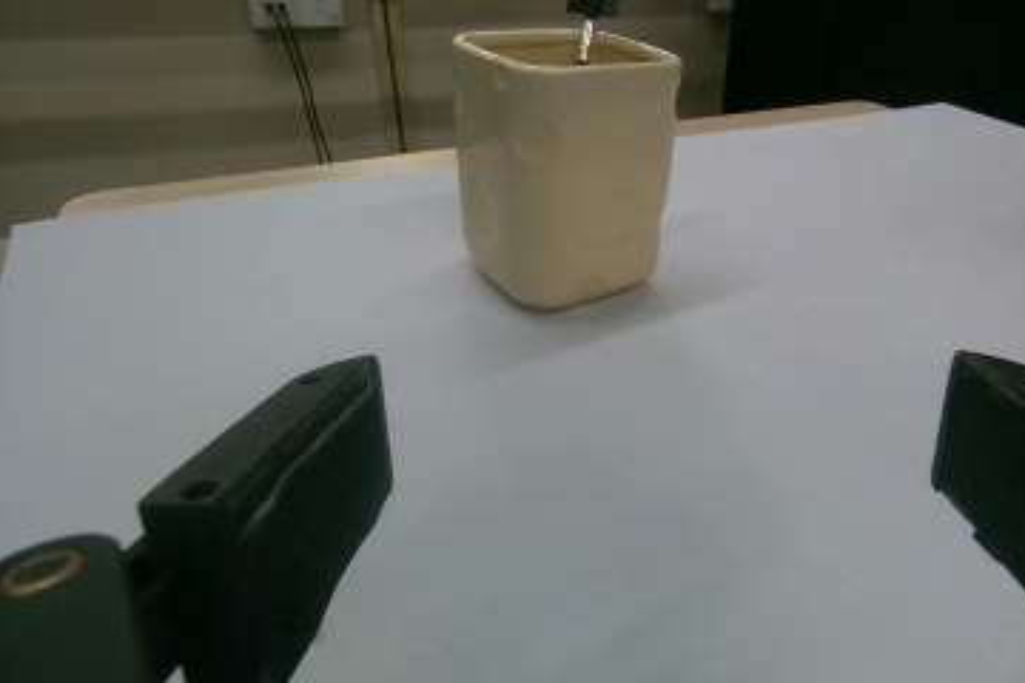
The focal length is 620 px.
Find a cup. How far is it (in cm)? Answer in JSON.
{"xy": [568, 160], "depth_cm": 24.6}
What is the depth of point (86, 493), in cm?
19.5
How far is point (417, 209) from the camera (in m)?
0.38
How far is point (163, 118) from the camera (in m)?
1.19
